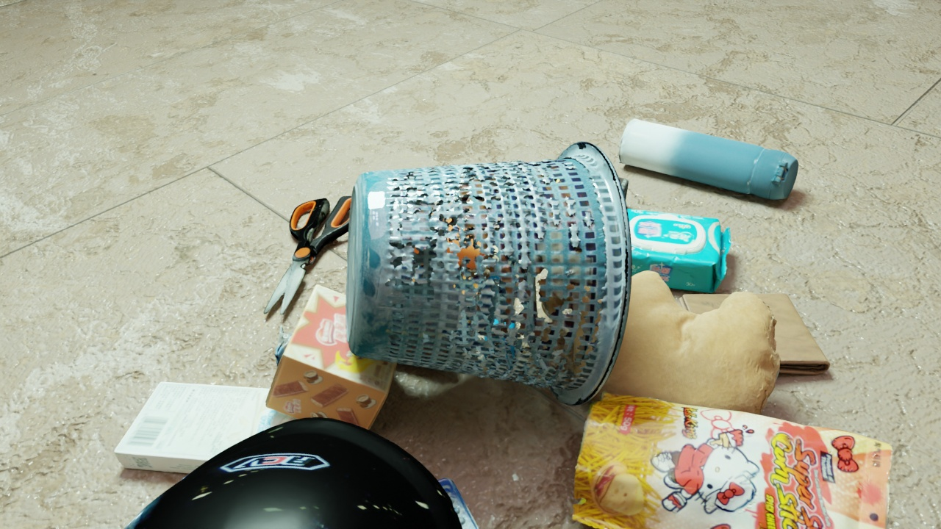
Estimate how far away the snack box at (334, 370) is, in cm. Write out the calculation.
Edge pixels: (343, 294), (292, 417)
True span across the line of sight ≈ 12.1 cm
Apparent span = √((343 - 292)² + (417 - 294)²) = 133 px
Focal length ≈ 670 px
Depth = focal length · true span / apparent span = 670 · 12.1 / 133 = 61.0 cm
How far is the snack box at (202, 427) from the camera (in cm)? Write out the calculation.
Edge pixels: (141, 409), (291, 419)
True span across the line of sight ≈ 13.7 cm
Apparent span = √((291 - 141)² + (419 - 409)²) = 150 px
Depth = focal length · true span / apparent span = 670 · 13.7 / 150 = 61.2 cm
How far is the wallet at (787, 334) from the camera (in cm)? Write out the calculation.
Edge pixels: (703, 294), (822, 373)
True span across the line of sight ≈ 13.8 cm
Apparent span = √((822 - 703)² + (373 - 294)²) = 143 px
Depth = focal length · true span / apparent span = 670 · 13.8 / 143 = 64.7 cm
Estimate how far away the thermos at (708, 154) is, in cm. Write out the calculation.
Edge pixels: (621, 140), (795, 179)
True span across the line of sight ≈ 23.4 cm
Apparent span = √((795 - 621)² + (179 - 140)²) = 178 px
Depth = focal length · true span / apparent span = 670 · 23.4 / 178 = 88.1 cm
